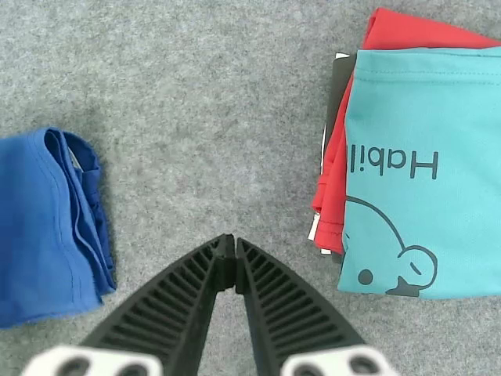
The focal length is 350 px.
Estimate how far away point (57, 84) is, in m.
0.31
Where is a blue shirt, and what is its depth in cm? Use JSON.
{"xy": [39, 227], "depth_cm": 28.0}
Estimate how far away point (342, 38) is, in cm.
31.1
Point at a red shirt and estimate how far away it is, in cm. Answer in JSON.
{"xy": [407, 32], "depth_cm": 24.5}
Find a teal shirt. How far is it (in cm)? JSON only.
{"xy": [423, 172], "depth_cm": 23.6}
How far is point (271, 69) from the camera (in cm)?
31.0
